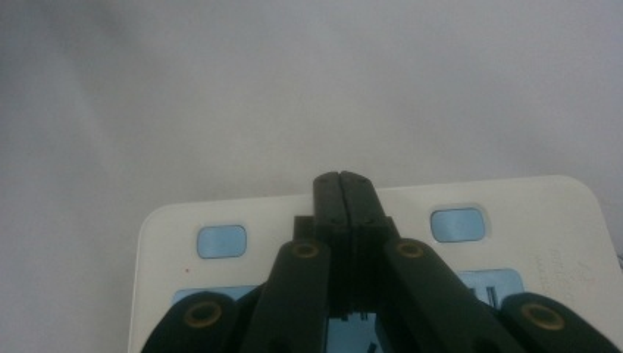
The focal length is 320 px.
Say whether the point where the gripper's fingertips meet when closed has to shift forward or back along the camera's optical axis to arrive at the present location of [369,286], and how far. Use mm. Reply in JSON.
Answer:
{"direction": "back", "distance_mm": 33}

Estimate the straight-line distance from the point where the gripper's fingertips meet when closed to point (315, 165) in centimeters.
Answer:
4.2

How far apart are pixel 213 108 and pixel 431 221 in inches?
4.61

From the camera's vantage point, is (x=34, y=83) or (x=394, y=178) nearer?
(x=394, y=178)

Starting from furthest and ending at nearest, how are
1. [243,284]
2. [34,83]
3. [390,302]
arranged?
[34,83] → [243,284] → [390,302]

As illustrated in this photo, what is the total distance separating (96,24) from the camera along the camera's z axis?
18.3 cm

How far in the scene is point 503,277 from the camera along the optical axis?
0.345 feet

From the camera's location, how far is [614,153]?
0.144m

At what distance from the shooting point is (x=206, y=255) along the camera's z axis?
4.49 inches

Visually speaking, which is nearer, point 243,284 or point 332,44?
point 243,284

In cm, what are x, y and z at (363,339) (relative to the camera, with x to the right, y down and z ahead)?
(1.4, 4.3, 8.4)

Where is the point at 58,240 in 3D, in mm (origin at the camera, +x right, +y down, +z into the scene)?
(-119, 30, 149)

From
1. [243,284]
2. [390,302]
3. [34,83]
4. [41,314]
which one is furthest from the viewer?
[34,83]

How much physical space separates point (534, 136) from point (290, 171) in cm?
11.6

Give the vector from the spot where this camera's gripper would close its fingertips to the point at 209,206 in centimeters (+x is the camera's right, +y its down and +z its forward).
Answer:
(-4.7, 0.5, 0.7)

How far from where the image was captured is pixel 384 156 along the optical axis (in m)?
0.151

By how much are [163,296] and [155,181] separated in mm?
64

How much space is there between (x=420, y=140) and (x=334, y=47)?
0.067 meters

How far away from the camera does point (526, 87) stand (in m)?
0.156

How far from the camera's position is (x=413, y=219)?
112 mm

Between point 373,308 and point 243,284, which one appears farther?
point 243,284

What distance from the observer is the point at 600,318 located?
0.100 meters

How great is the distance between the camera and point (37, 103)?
0.560ft

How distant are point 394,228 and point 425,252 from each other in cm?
1.3

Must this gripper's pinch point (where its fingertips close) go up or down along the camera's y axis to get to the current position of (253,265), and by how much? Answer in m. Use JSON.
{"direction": "down", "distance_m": 0.025}

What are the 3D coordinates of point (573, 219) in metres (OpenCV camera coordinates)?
(0.091, 0.015, 0.109)

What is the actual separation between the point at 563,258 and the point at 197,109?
16.6 centimetres
